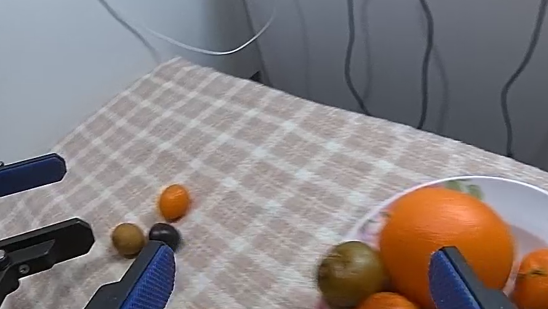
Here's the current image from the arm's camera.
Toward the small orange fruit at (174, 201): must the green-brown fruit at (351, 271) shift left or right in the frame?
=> left
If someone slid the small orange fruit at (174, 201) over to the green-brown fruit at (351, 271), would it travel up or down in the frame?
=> down
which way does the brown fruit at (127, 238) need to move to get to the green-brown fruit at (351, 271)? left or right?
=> right
